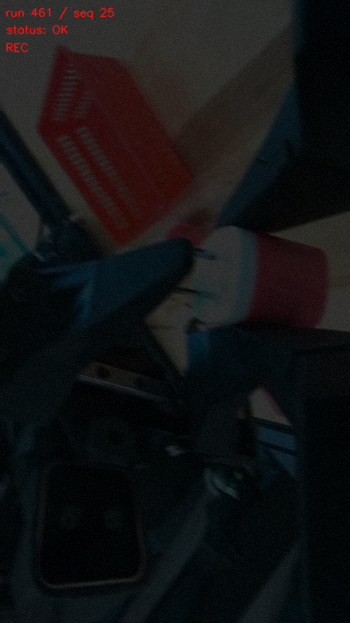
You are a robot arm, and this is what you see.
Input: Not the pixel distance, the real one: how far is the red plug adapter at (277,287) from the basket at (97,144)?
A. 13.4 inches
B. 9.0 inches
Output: A. 13.4 inches
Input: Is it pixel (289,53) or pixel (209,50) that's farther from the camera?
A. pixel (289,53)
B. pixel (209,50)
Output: B. pixel (209,50)
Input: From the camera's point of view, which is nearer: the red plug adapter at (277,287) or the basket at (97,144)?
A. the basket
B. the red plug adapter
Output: B. the red plug adapter
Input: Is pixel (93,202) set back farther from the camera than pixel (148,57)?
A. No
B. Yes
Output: B. Yes
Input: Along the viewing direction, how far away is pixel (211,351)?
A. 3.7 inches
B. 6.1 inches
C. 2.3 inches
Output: B. 6.1 inches
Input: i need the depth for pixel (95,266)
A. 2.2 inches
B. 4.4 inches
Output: B. 4.4 inches
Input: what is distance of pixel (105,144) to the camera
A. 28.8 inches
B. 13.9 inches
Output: B. 13.9 inches
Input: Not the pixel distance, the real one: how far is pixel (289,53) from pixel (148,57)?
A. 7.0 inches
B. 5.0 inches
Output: B. 5.0 inches
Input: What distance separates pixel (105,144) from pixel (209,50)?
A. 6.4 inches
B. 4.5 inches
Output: A. 6.4 inches
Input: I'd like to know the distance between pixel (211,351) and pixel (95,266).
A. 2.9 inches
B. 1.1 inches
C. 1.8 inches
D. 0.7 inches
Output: A. 2.9 inches
